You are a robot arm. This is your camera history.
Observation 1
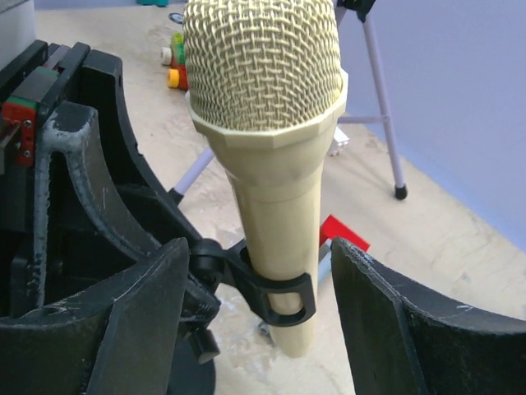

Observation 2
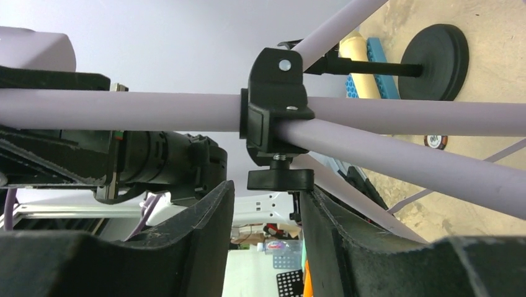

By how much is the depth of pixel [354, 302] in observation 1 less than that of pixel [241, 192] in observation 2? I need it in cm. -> 73.5
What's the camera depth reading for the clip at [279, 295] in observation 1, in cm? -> 16.9
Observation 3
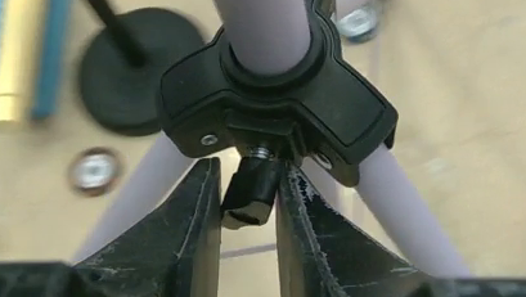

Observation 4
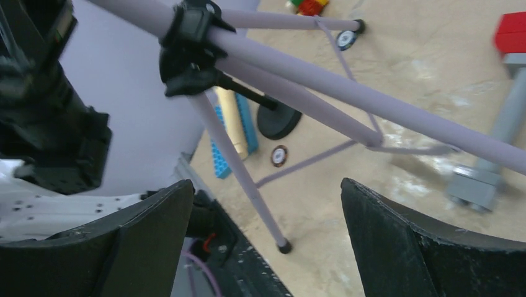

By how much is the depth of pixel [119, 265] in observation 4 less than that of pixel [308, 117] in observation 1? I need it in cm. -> 3.0
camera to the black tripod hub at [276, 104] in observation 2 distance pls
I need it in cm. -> 11.5
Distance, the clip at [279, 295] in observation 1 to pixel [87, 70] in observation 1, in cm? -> 12.4
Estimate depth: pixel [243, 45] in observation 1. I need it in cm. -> 9.3
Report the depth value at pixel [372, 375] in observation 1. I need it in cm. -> 9.4
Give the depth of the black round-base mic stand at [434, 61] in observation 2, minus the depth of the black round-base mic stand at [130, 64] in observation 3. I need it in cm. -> -10.2
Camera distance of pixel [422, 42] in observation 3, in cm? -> 41.8
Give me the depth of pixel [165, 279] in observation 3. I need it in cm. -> 7.2
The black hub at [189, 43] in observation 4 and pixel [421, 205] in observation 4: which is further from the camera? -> pixel [421, 205] in observation 4
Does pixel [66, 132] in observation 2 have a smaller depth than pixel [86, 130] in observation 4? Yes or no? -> Yes.
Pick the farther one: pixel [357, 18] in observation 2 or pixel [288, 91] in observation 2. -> pixel [357, 18] in observation 2
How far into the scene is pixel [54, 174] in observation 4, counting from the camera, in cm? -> 26.2
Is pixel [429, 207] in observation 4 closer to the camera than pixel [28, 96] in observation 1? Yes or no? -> No.
